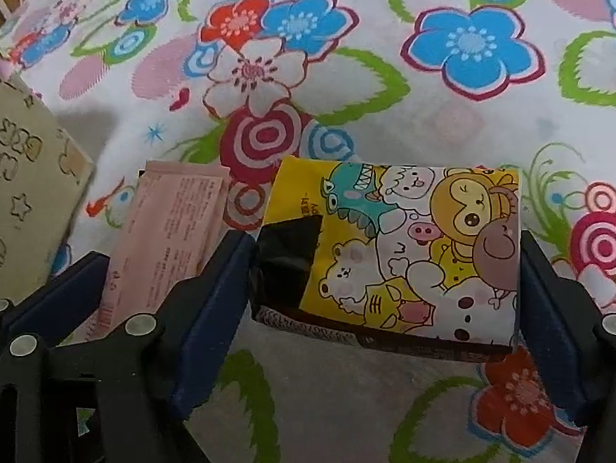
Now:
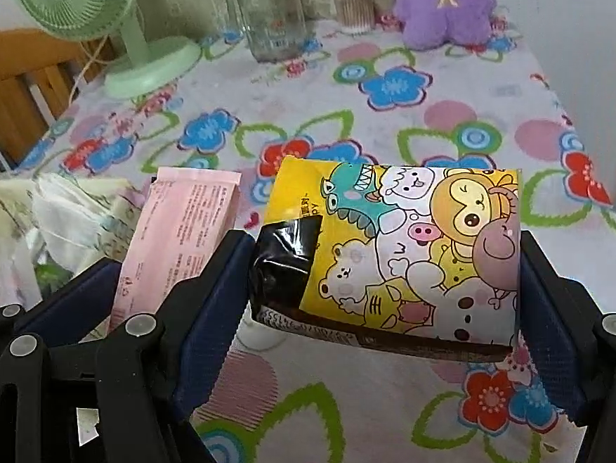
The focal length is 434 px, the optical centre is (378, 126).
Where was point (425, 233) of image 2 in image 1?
moved
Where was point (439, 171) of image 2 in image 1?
moved
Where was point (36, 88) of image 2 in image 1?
out of view
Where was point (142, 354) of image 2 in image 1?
on the gripper
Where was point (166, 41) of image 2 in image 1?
out of view
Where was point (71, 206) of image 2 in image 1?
out of view
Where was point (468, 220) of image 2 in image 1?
moved
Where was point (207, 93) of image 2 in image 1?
out of view
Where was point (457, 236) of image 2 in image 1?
moved
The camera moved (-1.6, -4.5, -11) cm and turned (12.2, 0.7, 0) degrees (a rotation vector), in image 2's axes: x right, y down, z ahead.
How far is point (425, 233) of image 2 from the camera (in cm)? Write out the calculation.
Same point in image 1: it moved, so can't triangulate
Estimated depth ≈ 10.3 cm
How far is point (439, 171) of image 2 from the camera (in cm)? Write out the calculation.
Same point in image 1: it moved, so can't triangulate
Estimated depth ≈ 11.6 cm
